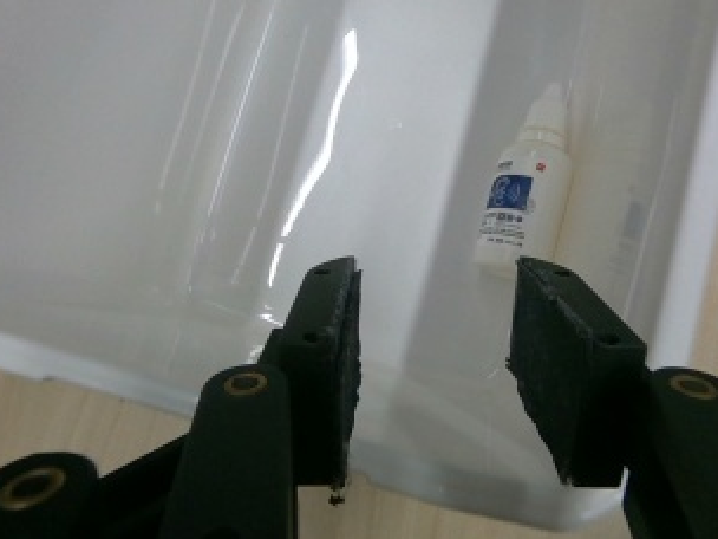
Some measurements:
Query: what is distance of the bin @ (x=716, y=159) to the camera
Measure in m. Use a full sentence.
Result: The z-distance from the camera to the bin @ (x=716, y=159) is 0.102 m.
Query: From this vantage point, how far off is the spot at (x=338, y=161)? Measure in m. Tell me briefly.
Result: The scene depth at the spot at (x=338, y=161) is 0.246 m.
Query: Tell me the distance from the viewpoint to the spot at (x=336, y=176). Measure in m. Use a full sentence.
Result: In this image, the depth of the spot at (x=336, y=176) is roughly 0.245 m.
Query: For this image, determine the depth of the spot at (x=149, y=429). Measure in m. Use a full sentence.
Result: From the viewpoint of this photo, the spot at (x=149, y=429) is 0.245 m away.
Query: The spot at (x=421, y=218) closer than 0.5 m to the lens? (yes/no)
Result: yes
Query: distance camera the spot at (x=702, y=322)
Measure in m. Use a full sentence.
Result: The camera is separated from the spot at (x=702, y=322) by 0.212 m.
